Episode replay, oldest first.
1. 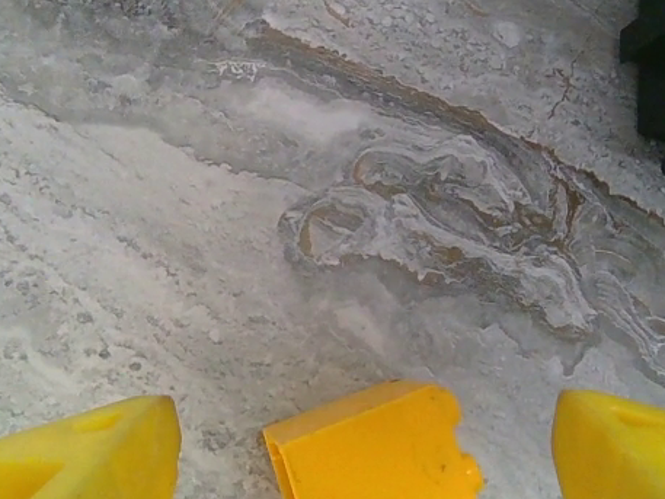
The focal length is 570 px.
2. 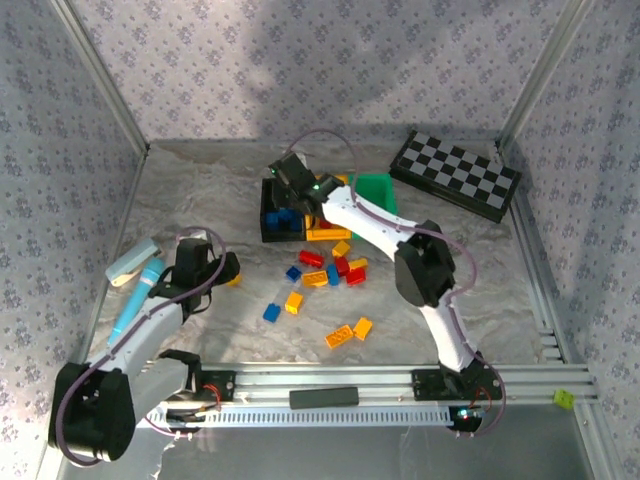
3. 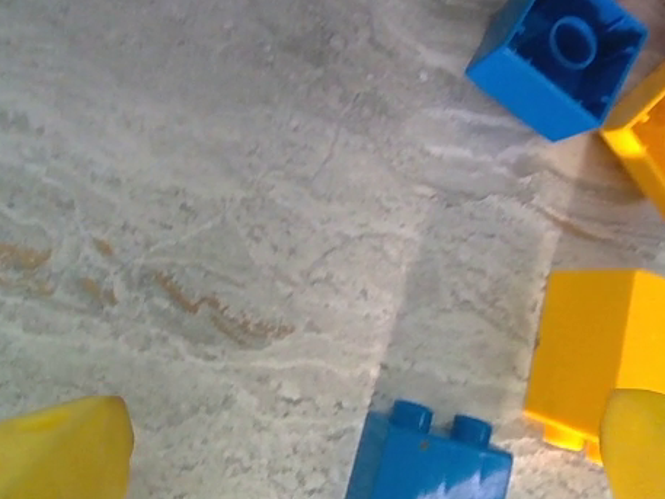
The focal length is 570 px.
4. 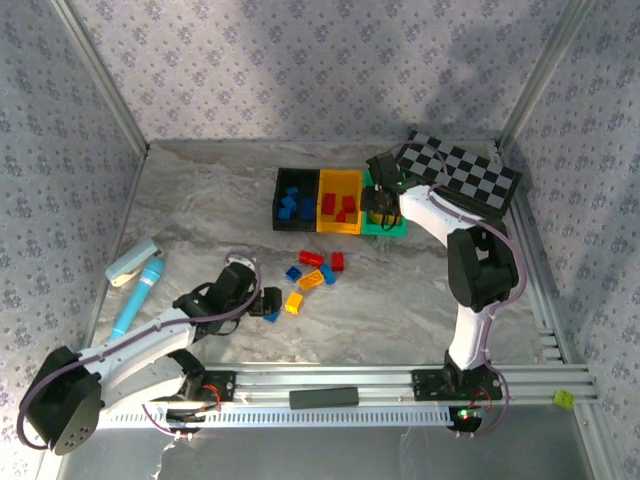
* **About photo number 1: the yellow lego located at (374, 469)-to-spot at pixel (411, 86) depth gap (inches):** 2.0
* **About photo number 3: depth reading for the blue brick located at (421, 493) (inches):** 4.9
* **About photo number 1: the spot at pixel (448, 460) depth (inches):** 5.2
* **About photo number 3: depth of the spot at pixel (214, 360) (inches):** 5.1
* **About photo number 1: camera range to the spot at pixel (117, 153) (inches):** 6.2
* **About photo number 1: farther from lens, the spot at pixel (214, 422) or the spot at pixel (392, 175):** spot at pixel (392, 175)
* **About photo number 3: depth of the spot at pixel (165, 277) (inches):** 5.1
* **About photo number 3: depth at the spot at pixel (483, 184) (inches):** 5.9
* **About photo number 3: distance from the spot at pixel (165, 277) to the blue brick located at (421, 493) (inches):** 2.9
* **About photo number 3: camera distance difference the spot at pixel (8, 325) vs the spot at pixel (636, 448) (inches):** 1.5
